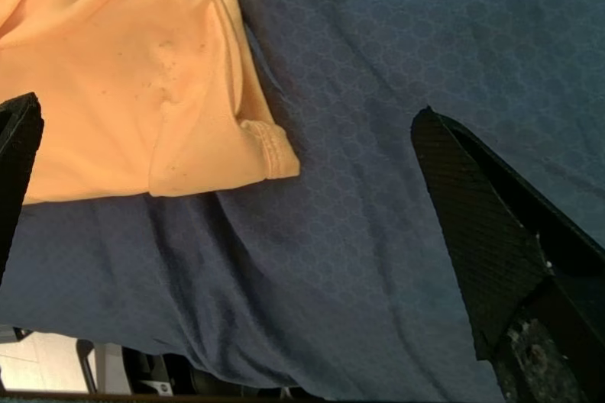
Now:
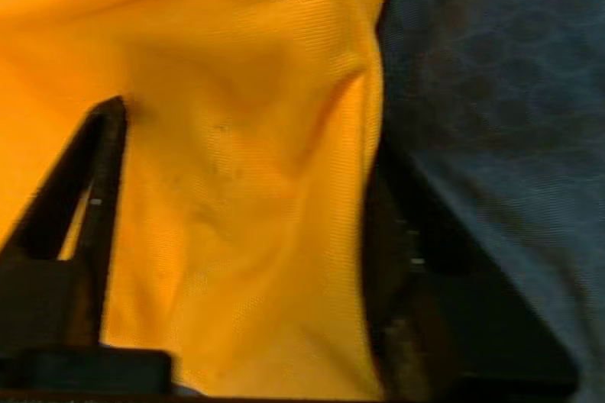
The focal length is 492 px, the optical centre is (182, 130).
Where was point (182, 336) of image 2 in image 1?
[155, 153]
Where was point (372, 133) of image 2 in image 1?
[213, 25]
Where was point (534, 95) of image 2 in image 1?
out of view
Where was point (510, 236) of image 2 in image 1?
[286, 60]
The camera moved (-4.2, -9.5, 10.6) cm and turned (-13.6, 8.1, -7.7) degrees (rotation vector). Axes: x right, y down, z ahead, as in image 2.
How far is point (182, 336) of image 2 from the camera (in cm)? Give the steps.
Same point in image 1: (155, 153)
Lens distortion: small
With the camera's turn undone = (155, 153) rotated by (13.6, -8.1, 7.7) degrees = (88, 26)
Disparity in y = 26 - 336 = -310 px
Pixels from centre = 26 - 130 = -104 px
Depth = (focal length * move down - pixels from centre * move ahead) / disparity = (492 * (-9.5) - (-104) * 10.6) / (-310) = (-4674 - (-1102.4)) / (-310) = -3571.6 / (-310) = 11.5 cm
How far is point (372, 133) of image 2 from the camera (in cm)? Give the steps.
Same point in image 1: (213, 25)
Lens distortion: small
With the camera's turn undone = (213, 25) rotated by (13.6, -8.1, 7.7) degrees = (166, -105)
Disparity in y = -105 - 133 = -238 px
Pixels from centre = -105 - 130 = -235 px
Depth = (focal length * move down - pixels from centre * move ahead) / disparity = (492 * (-9.5) - (-235) * 10.6) / (-238) = (-4674 - (-2491)) / (-238) = -2183 / (-238) = 9.2 cm
